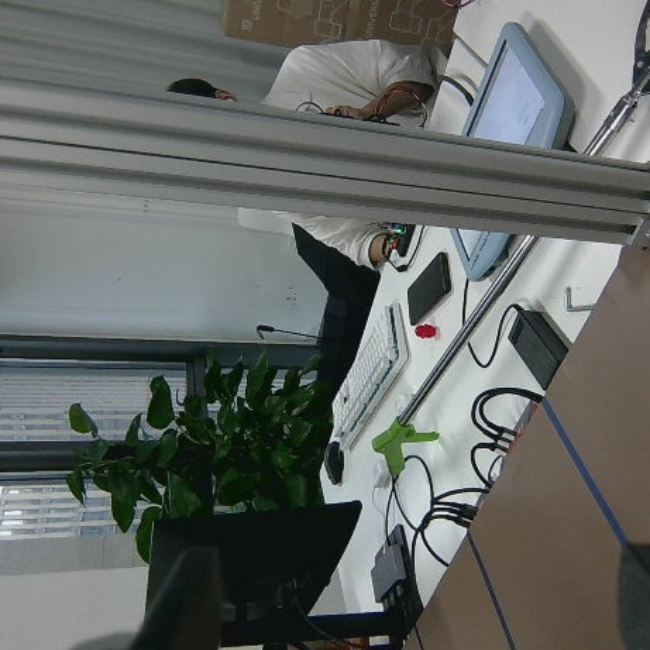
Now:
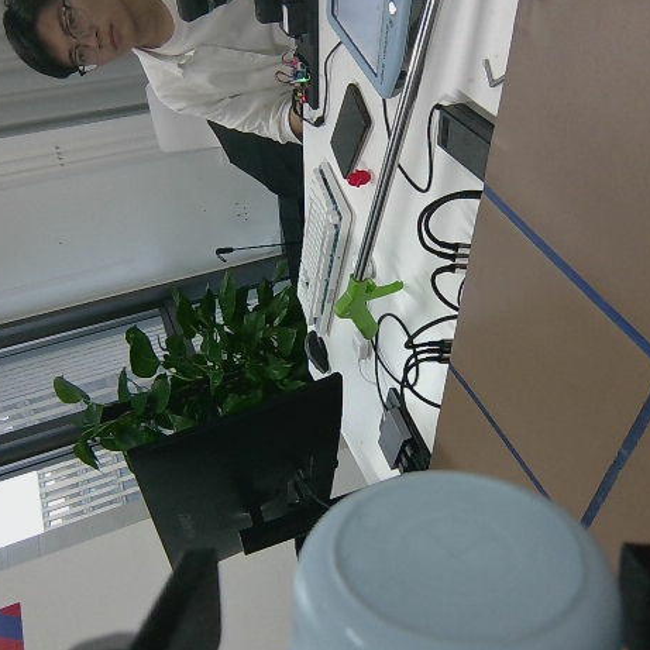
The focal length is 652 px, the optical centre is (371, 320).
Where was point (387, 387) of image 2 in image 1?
[394, 521]
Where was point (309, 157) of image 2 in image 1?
[383, 293]
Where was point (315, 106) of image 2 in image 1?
[402, 254]
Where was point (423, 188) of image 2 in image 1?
[483, 364]
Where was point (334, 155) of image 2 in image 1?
[408, 302]
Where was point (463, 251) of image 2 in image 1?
[506, 436]
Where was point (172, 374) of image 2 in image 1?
[182, 432]
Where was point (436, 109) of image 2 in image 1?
[514, 308]
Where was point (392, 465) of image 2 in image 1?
[378, 599]
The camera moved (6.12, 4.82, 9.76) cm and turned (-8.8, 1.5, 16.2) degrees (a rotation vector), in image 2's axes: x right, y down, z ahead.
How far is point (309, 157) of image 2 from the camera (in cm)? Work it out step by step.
Same point in image 1: (383, 293)
Lens distortion: small
Corrected for the turn = (383, 293) rotated by (8.8, -1.5, -16.2) degrees = (344, 193)
Parallax in y = 193 - 157 = 36 px
Pixels from centre = 193 - 320 = -127 px
Depth = (focal length · move down - pixels from centre · move ahead) / parallax = (652 · 4.82 - (-127) · 9.76) / 36 = (3142.64 - (-1239.52)) / 36 = 4382.16 / 36 = 121.7 cm
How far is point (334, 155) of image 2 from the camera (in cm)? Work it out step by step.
Same point in image 1: (408, 302)
Lens distortion: small
Corrected for the turn = (408, 302) rotated by (8.8, -1.5, -16.2) degrees = (371, 195)
Parallax in y = 195 - 155 = 40 px
Pixels from centre = 195 - 320 = -125 px
Depth = (focal length · move down - pixels from centre · move ahead) / parallax = (652 · 4.82 - (-125) · 9.76) / 40 = (3142.64 - (-1220)) / 40 = 4362.64 / 40 = 109.1 cm
